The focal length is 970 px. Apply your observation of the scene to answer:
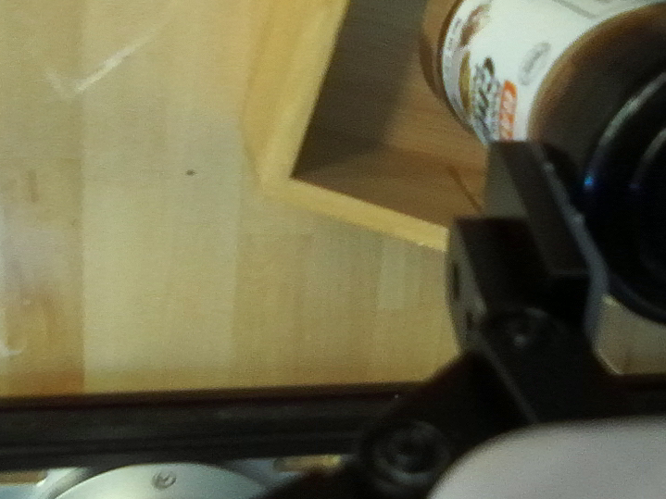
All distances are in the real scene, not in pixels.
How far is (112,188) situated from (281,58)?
3.54 inches

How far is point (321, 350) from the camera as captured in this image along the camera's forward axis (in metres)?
0.39

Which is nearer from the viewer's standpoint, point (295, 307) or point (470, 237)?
point (470, 237)

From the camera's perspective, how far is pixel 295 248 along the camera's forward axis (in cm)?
37.1

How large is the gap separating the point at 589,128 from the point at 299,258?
0.783 ft

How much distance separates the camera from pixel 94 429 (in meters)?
0.37

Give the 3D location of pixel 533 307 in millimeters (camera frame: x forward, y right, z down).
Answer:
(130, 26, 8)

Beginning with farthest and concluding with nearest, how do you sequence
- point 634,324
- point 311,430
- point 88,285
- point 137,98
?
point 634,324, point 311,430, point 88,285, point 137,98

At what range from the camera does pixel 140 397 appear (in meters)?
0.38

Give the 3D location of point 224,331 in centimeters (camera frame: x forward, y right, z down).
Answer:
(38.1, -4.3, 3.2)

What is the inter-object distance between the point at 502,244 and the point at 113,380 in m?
0.26

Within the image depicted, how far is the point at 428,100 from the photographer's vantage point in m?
0.34

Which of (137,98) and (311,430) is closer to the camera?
(137,98)

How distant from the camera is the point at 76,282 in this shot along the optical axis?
36.0cm

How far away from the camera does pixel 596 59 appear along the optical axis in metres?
0.15

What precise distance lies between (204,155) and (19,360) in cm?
10.8

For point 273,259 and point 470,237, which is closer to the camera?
point 470,237

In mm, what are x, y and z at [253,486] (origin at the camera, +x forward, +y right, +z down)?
(398, -32, 95)

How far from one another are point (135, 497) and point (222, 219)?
0.387 ft

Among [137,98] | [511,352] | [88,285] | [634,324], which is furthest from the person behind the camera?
[634,324]

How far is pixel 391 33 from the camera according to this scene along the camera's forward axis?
1.082 feet

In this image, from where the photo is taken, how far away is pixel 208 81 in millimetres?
335
